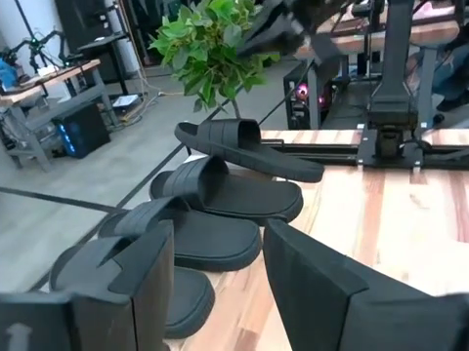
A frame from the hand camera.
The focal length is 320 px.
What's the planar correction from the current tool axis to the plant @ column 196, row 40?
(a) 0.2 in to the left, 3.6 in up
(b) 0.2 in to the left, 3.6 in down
a
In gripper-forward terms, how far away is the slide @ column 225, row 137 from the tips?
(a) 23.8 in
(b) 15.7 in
b
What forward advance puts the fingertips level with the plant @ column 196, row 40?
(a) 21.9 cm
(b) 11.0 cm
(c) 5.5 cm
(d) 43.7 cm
d
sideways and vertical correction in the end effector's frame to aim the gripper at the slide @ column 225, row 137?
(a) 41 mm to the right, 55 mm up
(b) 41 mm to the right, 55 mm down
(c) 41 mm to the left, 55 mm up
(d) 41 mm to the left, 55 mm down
b
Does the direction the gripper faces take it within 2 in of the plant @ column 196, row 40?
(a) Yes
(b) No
b
